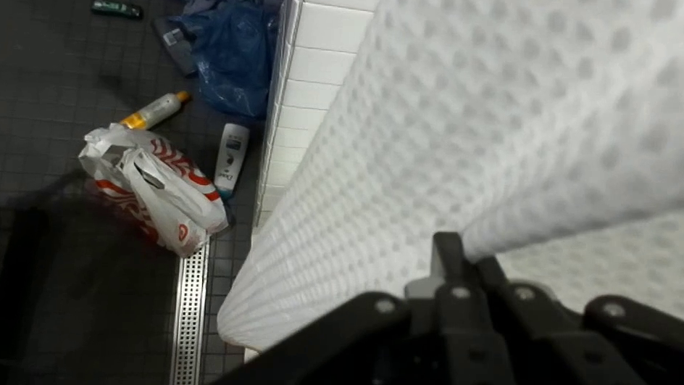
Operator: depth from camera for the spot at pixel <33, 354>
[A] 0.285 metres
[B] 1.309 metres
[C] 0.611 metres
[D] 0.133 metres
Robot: B
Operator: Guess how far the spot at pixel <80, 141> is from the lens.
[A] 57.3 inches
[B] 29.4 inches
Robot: A
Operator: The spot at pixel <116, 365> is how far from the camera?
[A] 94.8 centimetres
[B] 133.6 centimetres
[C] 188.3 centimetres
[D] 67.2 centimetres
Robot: B
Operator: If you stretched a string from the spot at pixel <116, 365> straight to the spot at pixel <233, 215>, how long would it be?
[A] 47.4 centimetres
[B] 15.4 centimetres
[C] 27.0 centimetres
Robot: A
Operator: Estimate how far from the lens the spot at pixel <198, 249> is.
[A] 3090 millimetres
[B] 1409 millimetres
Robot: B
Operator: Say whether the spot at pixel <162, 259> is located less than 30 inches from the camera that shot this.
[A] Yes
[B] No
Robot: B
